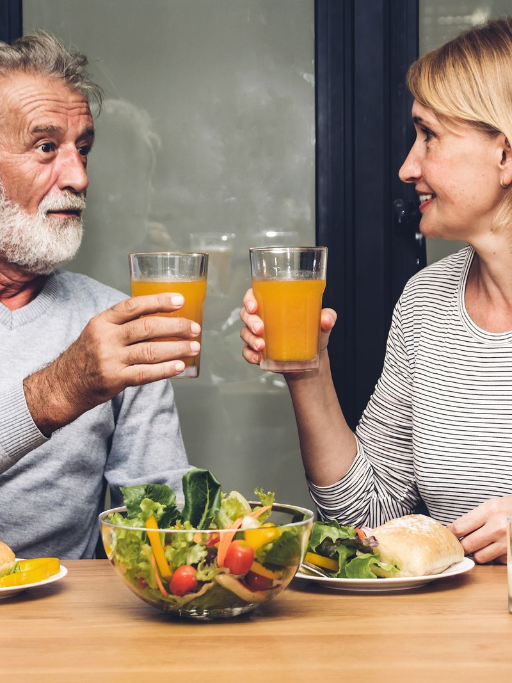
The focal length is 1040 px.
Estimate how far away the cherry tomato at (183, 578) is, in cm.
116.5
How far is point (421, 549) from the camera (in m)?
1.391
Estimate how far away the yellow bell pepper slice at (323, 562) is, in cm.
139.1
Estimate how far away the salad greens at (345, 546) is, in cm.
139.1
